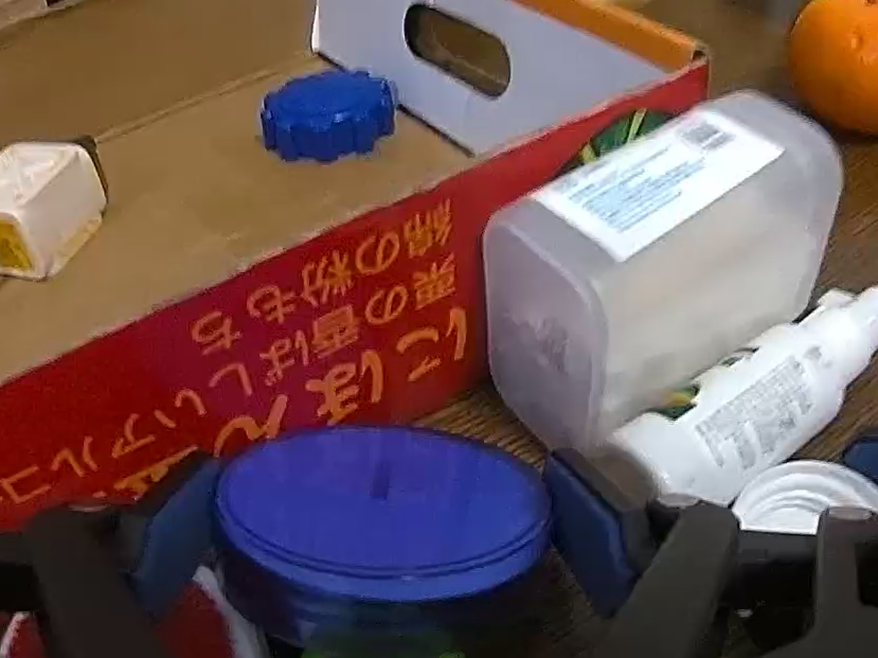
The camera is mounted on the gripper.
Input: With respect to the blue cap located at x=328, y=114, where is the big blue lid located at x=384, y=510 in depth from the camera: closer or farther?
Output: closer
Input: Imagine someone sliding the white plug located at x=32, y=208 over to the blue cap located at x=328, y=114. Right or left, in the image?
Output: right
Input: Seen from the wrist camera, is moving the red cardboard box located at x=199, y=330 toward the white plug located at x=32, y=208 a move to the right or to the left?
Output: left
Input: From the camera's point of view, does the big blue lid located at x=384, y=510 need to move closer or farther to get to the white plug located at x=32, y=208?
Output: farther
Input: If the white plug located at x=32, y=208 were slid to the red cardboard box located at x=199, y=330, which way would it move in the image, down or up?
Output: down
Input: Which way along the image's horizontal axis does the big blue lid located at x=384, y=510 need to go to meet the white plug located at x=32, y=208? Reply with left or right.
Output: left
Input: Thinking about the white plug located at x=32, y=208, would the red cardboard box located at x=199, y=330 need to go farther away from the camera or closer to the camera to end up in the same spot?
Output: farther
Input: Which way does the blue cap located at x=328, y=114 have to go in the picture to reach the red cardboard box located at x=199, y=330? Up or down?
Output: down
